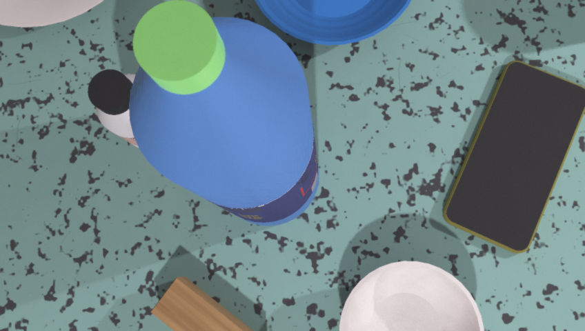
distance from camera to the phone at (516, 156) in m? Around 0.490 meters
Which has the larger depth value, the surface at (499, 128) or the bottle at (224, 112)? The surface at (499, 128)
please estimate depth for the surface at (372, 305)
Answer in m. Around 0.478 meters
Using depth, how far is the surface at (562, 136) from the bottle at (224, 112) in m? Around 0.362 meters
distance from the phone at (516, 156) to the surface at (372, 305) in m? Around 0.174 meters
